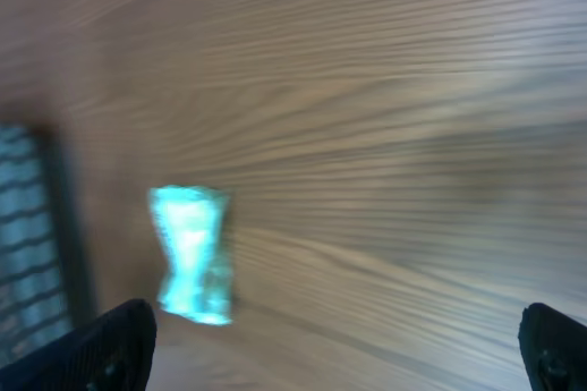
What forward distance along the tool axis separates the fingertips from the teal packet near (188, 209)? 8.7in more.
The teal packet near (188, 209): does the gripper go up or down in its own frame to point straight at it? It's down.
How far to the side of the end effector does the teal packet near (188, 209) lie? Best guess: 5.7in to the left.
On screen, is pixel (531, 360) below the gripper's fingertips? Yes.
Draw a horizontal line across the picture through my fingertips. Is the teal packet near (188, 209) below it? No.
